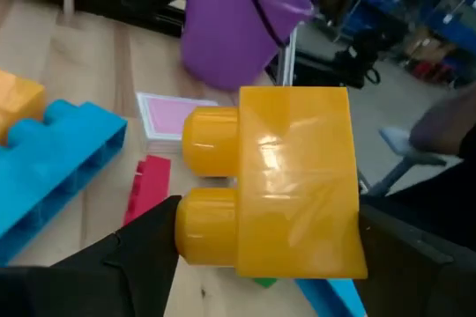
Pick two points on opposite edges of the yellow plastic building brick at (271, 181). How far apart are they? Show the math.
Physical size ≈ 6.4 cm
Edges: (271, 87), (271, 276)
Size in the image = 276 - 87 = 189 px
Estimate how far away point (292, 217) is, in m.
0.09
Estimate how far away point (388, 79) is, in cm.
429.9
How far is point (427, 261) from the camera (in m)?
0.06
